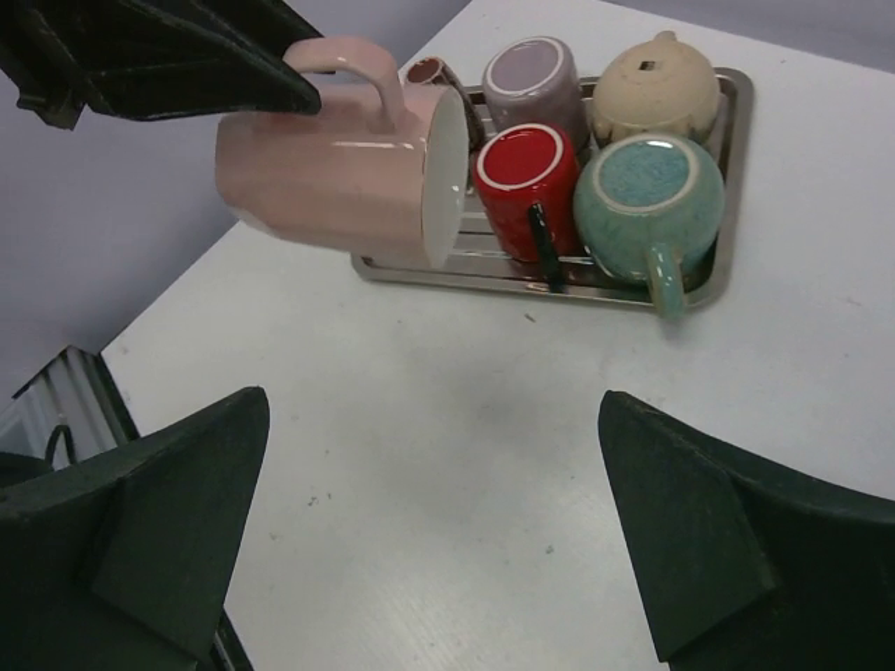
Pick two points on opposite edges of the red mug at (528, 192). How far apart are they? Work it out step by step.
Physical size ≈ 7.1 cm
Endpoints: (482, 200), (573, 186)
Apparent size = √((573 − 482)² + (200 − 186)²) = 92 px
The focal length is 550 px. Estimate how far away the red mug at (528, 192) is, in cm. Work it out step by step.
Distance = focal length × physical size ÷ apparent size = 550 × 7.1 ÷ 92 = 42.4 cm
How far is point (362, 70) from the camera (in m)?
0.198
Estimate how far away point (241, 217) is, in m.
0.261
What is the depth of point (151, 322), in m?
0.649
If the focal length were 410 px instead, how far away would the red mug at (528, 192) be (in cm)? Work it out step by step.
Distance = focal length × physical size ÷ apparent size = 410 × 7.1 ÷ 92 = 31.6 cm
